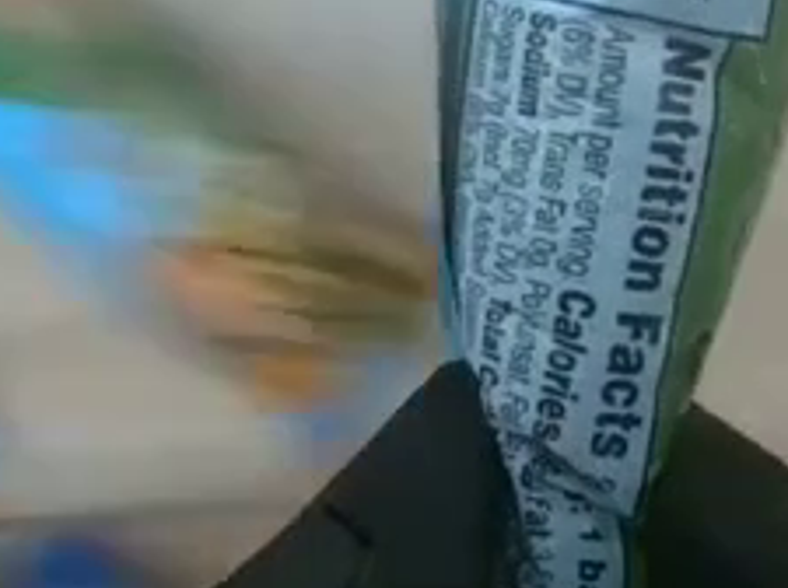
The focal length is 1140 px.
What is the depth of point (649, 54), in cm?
7.5
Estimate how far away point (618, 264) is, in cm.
7.8
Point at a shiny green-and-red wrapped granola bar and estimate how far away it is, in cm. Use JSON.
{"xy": [649, 29], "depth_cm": 7.5}
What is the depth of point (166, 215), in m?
0.17
